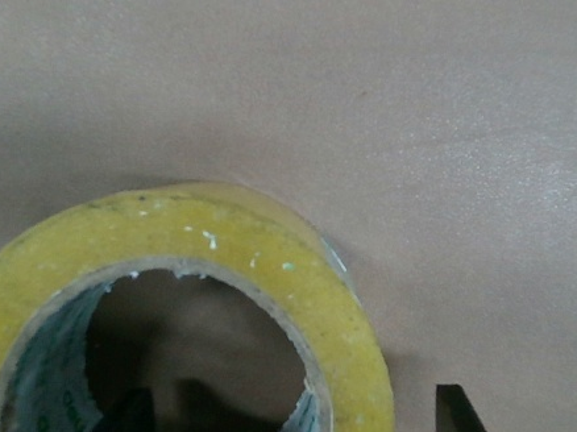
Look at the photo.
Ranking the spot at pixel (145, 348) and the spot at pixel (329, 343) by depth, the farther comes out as the spot at pixel (145, 348).
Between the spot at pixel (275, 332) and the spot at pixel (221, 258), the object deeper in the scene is the spot at pixel (275, 332).
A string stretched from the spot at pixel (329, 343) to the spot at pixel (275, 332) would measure 51 millimetres.
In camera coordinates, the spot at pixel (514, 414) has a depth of 166 millimetres.
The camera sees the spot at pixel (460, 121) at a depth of 157 millimetres.
